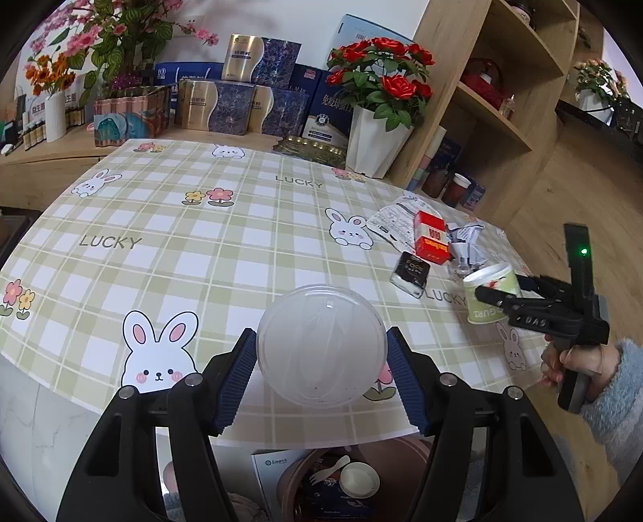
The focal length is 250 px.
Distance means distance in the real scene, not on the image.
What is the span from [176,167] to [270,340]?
15.93 inches

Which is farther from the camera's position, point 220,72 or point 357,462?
point 220,72

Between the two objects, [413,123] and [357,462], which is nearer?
[357,462]

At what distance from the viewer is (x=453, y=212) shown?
642 mm

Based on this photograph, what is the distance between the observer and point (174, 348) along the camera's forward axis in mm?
172

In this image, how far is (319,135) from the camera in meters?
0.774

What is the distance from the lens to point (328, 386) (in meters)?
0.111

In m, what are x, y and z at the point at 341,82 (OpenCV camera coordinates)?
(0.056, -0.487, 0.517)

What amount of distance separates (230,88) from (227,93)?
1.9 centimetres

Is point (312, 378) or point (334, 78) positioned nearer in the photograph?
point (312, 378)

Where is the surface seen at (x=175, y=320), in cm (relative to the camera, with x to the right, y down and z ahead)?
(-12.8, 4.8, 19.0)

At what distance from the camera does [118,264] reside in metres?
0.202

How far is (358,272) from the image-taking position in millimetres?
312

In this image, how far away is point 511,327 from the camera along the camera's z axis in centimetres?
34.2

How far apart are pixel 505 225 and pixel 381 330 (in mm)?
977

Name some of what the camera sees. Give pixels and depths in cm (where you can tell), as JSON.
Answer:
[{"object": "printed paper wrapper", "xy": [392, 223], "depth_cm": 42.2}, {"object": "brown bin", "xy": [385, 453], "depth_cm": 34.8}, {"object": "black packet", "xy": [409, 273], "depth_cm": 31.6}, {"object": "clear plastic dome lid", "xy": [321, 345]}, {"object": "counter", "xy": [168, 224], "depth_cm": 26.8}]

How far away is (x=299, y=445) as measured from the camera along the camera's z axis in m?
0.151

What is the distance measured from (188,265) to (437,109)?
0.658 meters
